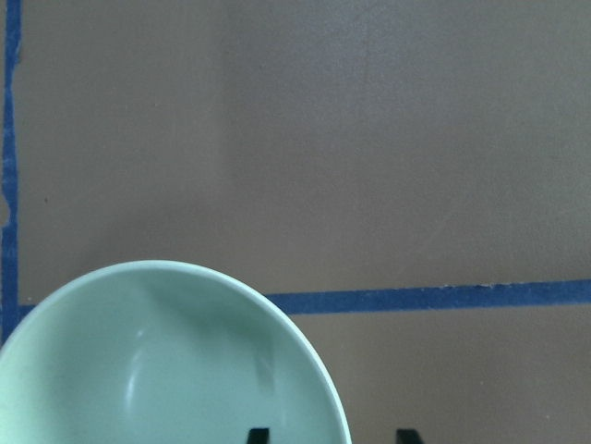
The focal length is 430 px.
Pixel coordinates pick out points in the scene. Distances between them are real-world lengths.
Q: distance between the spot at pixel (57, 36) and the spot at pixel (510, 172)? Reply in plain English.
Approximately 236 mm.
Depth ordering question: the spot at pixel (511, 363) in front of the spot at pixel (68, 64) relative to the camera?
yes
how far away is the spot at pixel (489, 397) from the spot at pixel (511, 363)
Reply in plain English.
approx 17 mm
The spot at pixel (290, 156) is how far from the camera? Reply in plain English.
About 203 mm.
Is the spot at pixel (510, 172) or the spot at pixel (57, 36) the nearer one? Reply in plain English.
That would be the spot at pixel (510, 172).
